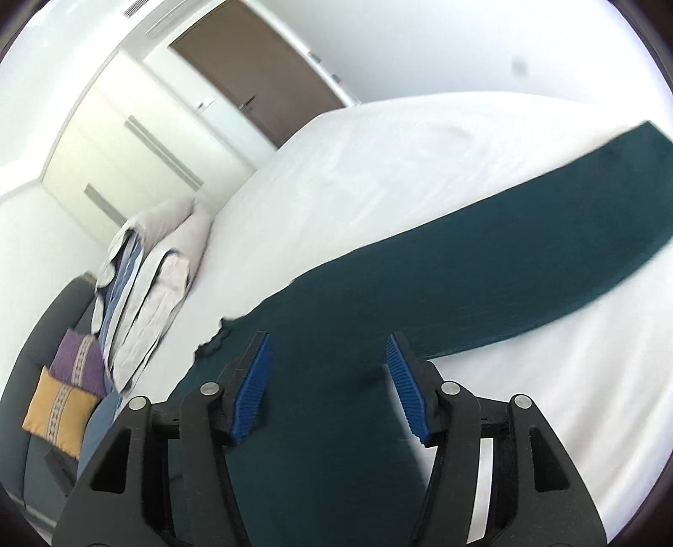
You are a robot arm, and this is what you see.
Along the camera's viewing axis, the spot at (412, 453) is 0.1 m out.
Subtracting the depth of the spot at (526, 208) from that of the spot at (312, 112) gives 2.1 m.
Comparing the spot at (154, 167) and the spot at (300, 83), the more distant object is the spot at (300, 83).
The range from the camera to the spot at (329, 351) is 0.2 m.
